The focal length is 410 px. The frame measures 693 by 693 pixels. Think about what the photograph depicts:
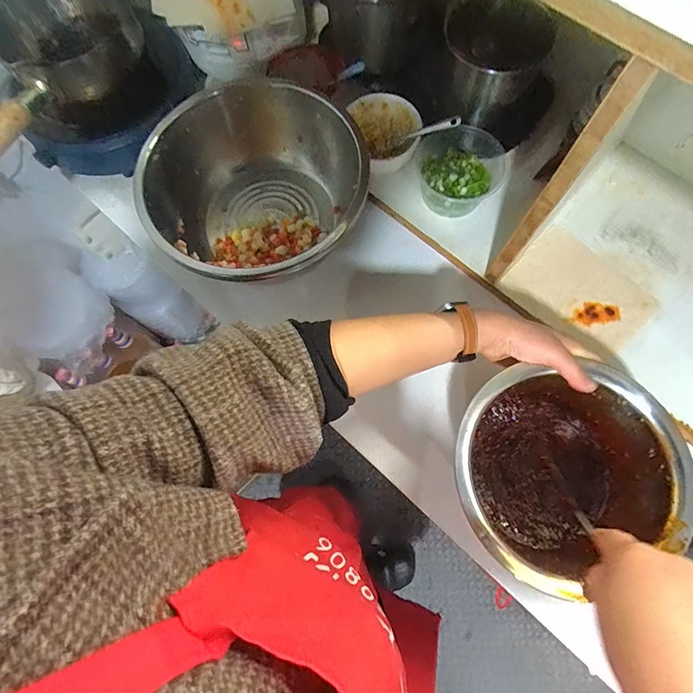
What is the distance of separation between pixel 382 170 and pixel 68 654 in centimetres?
55.4

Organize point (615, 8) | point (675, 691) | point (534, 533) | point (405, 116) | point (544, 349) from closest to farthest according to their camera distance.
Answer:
point (675, 691) → point (615, 8) → point (544, 349) → point (534, 533) → point (405, 116)

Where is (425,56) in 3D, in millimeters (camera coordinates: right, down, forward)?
(110, -405, 569)

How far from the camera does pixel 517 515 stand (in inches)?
17.32

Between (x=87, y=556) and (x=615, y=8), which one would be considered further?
(x=615, y=8)

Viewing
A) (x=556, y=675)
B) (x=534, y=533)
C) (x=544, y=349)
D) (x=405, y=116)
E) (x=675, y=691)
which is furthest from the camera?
(x=556, y=675)

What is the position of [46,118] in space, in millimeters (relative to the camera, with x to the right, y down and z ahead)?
(-391, -297, 531)

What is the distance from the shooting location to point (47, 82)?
467mm

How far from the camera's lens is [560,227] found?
21.77 inches

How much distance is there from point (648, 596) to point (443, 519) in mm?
279

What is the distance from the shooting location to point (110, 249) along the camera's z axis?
2.805 feet

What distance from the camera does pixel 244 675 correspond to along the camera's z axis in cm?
19.0

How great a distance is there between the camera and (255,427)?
277mm

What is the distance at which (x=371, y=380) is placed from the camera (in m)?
0.365

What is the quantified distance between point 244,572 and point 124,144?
55.7 centimetres

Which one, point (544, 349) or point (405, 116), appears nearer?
point (544, 349)

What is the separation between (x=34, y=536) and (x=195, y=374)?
116 millimetres

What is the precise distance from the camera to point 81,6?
0.518m

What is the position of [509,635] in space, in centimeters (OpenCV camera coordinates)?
(49.6, 88.2, 124.5)

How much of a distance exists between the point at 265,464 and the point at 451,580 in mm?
1254

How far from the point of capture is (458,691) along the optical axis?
4.044 ft

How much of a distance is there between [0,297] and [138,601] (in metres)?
0.985
